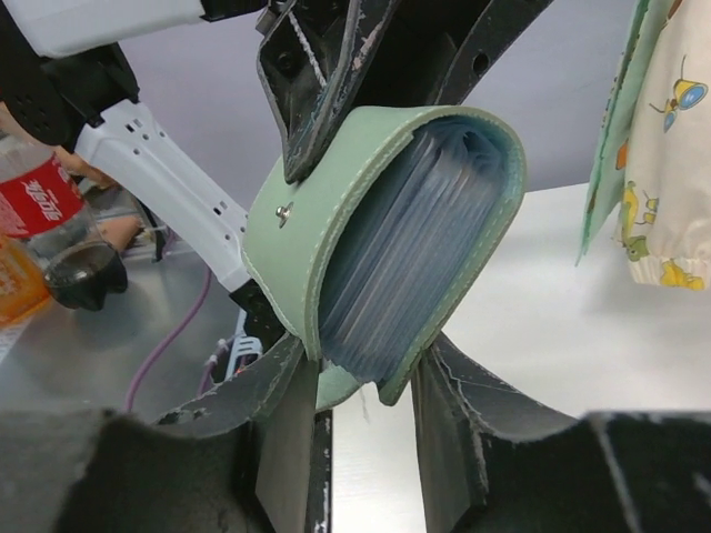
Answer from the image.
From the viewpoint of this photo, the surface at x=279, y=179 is 172 millimeters away.
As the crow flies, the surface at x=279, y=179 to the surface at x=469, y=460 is 138 millimeters.
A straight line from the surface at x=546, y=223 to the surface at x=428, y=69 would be 556 millimeters long.
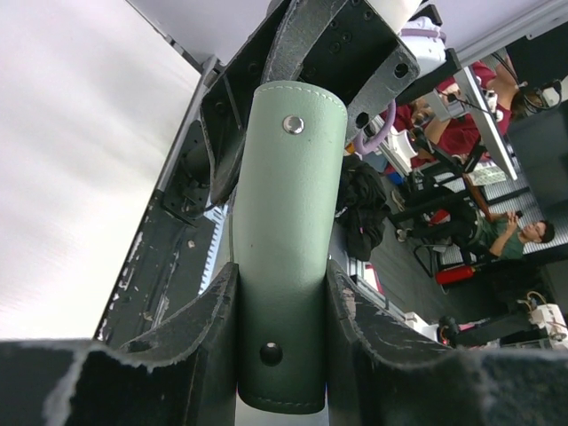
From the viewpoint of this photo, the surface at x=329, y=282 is 117 millimeters away.
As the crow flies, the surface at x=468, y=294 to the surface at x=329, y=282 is 4767 millimeters.
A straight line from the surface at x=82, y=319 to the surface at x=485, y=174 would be 3264 millimeters long.
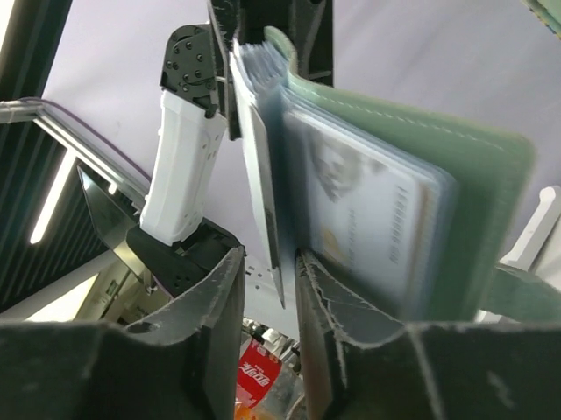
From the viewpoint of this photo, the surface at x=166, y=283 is 450 millimeters away.
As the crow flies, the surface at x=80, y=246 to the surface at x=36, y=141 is 1932 millimeters.
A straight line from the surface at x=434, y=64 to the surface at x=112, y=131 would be 649 millimeters long.
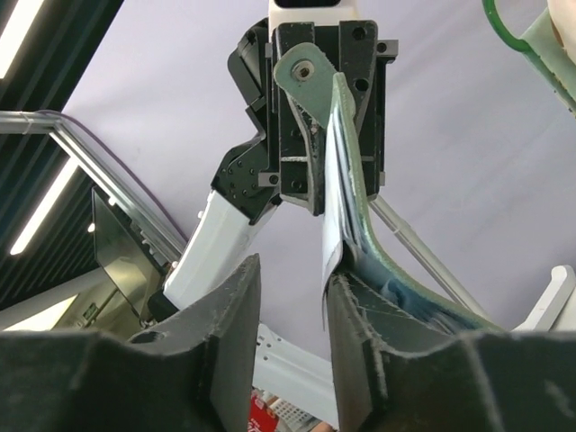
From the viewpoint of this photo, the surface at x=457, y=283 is 542 millimeters away.
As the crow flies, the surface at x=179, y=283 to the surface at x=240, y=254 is 90 millimeters.
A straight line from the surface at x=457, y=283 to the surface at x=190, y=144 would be 547 millimeters long.
